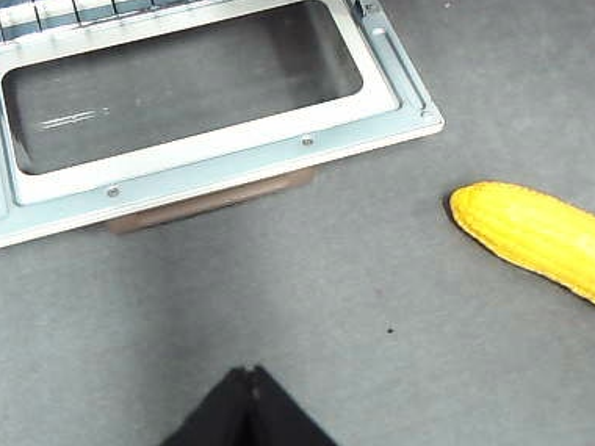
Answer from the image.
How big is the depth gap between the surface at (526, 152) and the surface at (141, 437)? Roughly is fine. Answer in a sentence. The camera's distance to the surface at (526, 152) is greater than its distance to the surface at (141, 437) by 0.10 meters.
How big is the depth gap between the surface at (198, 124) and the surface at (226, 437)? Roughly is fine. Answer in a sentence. The camera's distance to the surface at (198, 124) is greater than its distance to the surface at (226, 437) by 0.39 meters.
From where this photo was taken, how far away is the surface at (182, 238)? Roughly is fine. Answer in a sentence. The camera sees the surface at (182, 238) at a depth of 0.45 meters.
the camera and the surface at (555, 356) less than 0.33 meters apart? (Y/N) N
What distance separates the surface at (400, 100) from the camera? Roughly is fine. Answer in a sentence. Seen from the camera, the surface at (400, 100) lies at a depth of 0.45 meters.
